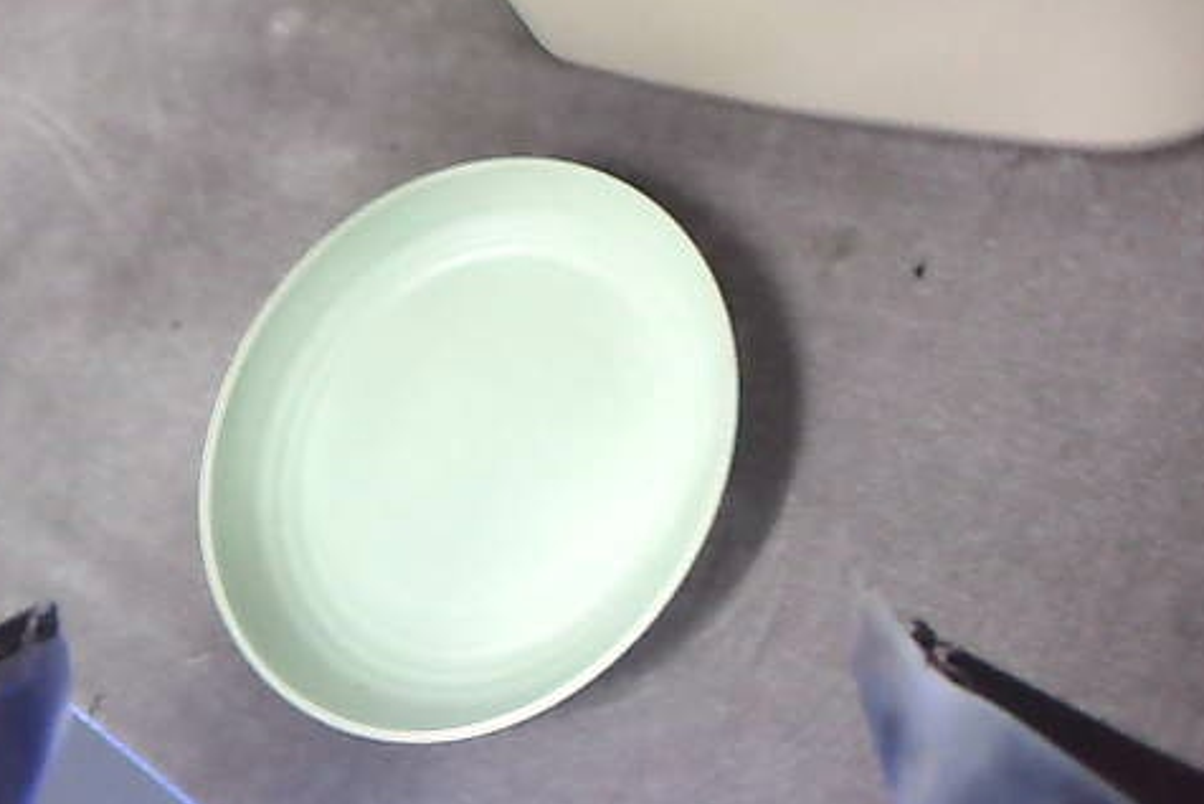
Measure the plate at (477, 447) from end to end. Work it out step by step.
Actual size ~ 19.7 cm
Edge pixels: (301, 712), (635, 191)
Apparent size = sqrt((635 - 301)**2 + (712 - 191)**2) = 619 px
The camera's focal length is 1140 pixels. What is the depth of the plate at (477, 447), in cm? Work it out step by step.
Depth = focal length * actual size / apparent size = 1140 * 19.7 / 619 = 36.3 cm
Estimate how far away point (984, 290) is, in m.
0.328
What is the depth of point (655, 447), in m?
0.344
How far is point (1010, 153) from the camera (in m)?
0.338
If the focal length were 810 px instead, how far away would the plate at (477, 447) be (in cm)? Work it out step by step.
Depth = focal length * actual size / apparent size = 810 * 19.7 / 619 = 25.8 cm
